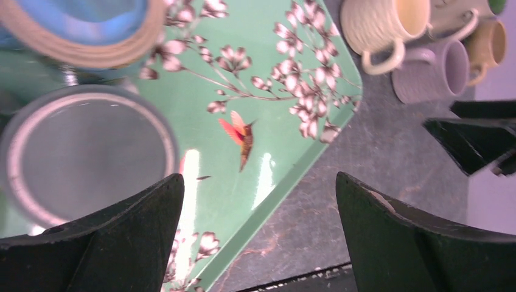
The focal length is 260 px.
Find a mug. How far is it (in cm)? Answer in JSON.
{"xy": [431, 78], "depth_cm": 42.0}
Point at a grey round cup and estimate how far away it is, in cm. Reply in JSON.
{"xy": [88, 146], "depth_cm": 16.7}
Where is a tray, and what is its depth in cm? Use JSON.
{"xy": [249, 81], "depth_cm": 31.9}
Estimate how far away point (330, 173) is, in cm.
40.4
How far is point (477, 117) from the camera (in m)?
0.35
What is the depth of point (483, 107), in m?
0.34
